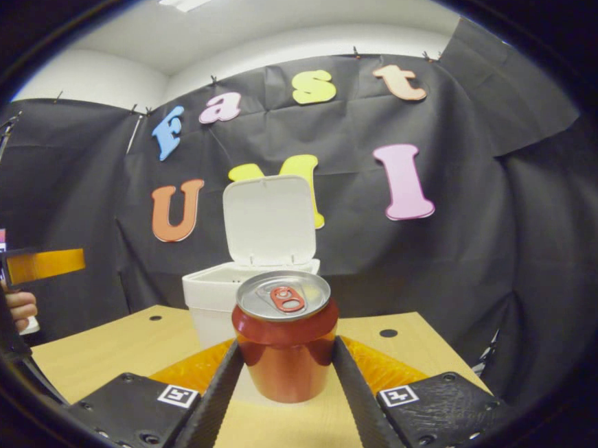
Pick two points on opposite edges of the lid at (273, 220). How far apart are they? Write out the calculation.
Physical size ≈ 19.1 cm
Opposite edges: (224, 224), (313, 218)
Size in pixels = √((313 − 224)² + (224 − 218)²) = 89 px
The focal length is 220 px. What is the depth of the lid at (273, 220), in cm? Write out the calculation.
Distance from the camera = focal length × physical size / size in pixels = 220 × 19.1 / 89 = 47.2 cm
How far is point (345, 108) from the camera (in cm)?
68.5
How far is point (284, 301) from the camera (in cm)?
11.3
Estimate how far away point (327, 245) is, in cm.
71.5
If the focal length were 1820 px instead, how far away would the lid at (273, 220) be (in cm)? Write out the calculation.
Distance from the camera = focal length × physical size / size in pixels = 1820 × 19.1 / 89 = 390.6 cm
